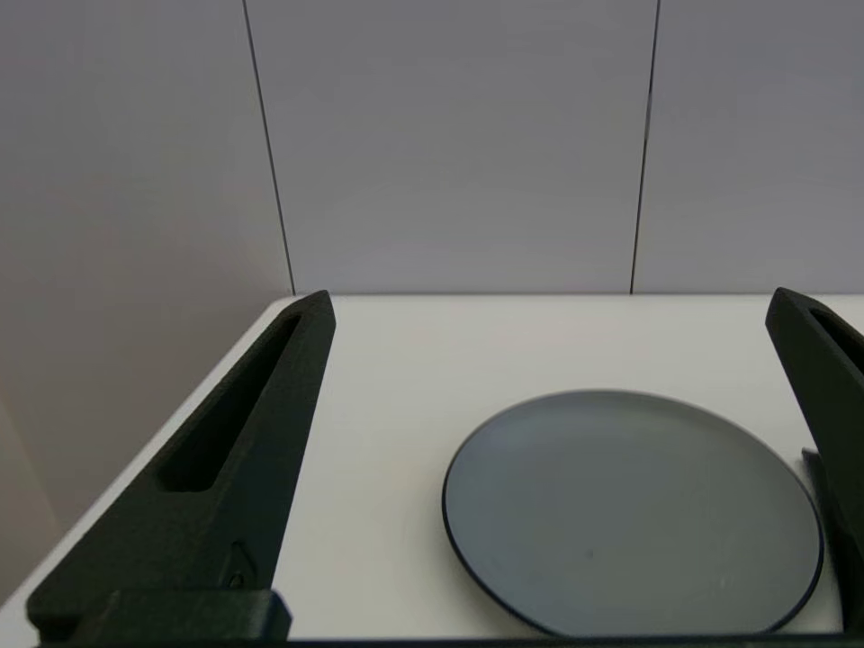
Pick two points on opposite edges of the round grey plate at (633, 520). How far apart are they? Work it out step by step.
Actual span ≈ 22.0 cm
Edge pixels: (444, 515), (814, 509)
Span in pixels = √((814 - 444)² + (515 - 509)²) = 370 px
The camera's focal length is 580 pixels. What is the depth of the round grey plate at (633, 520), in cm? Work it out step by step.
Depth = focal length × actual span / span in pixels = 580 × 22.0 / 370 = 34.5 cm
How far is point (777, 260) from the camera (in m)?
0.68
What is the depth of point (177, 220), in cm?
63.8
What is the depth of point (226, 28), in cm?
55.2
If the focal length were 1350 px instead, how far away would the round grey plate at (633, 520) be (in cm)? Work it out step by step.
Depth = focal length × actual span / span in pixels = 1350 × 22.0 / 370 = 80.3 cm
